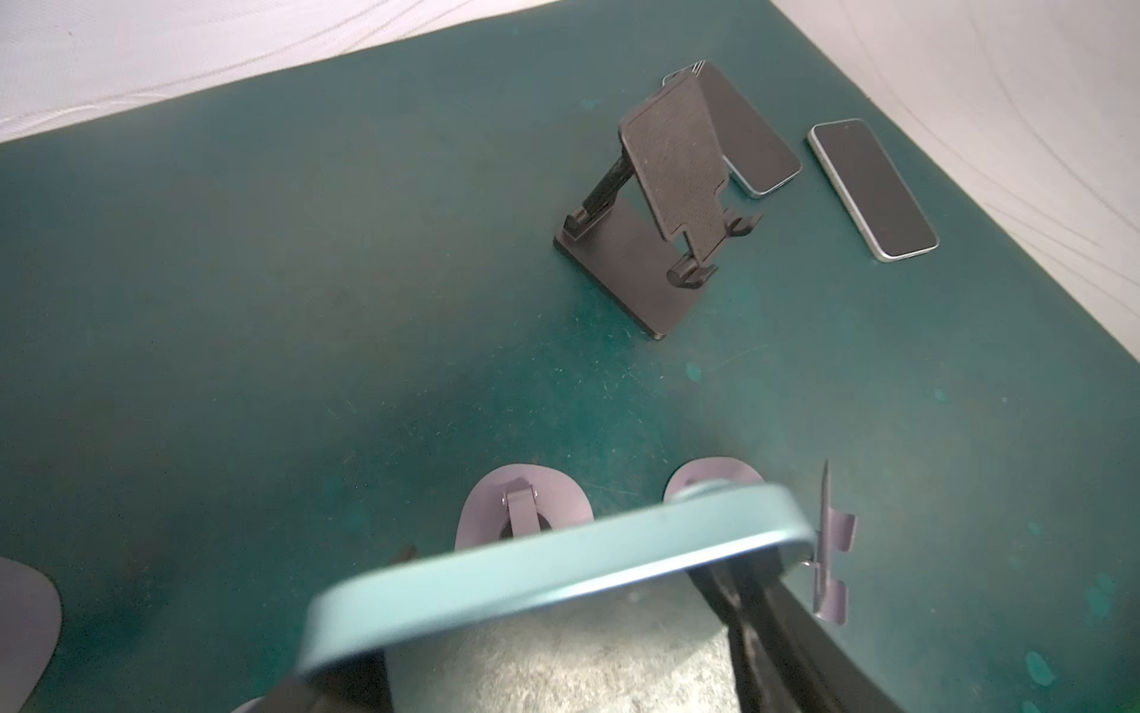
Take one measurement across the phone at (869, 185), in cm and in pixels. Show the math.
Physical size ≈ 14.8 cm
Edge pixels: (831, 122), (911, 256)
Apparent size = √((911 - 831)² + (256 - 122)²) = 156 px
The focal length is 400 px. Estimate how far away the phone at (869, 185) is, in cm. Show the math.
Distance from the camera = focal length × physical size / apparent size = 400 × 14.8 / 156 = 37.9 cm
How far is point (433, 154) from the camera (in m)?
0.332
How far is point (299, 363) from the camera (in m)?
0.258
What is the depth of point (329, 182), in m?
0.308
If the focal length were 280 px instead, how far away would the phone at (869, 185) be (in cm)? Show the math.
Distance from the camera = focal length × physical size / apparent size = 280 × 14.8 / 156 = 26.6 cm
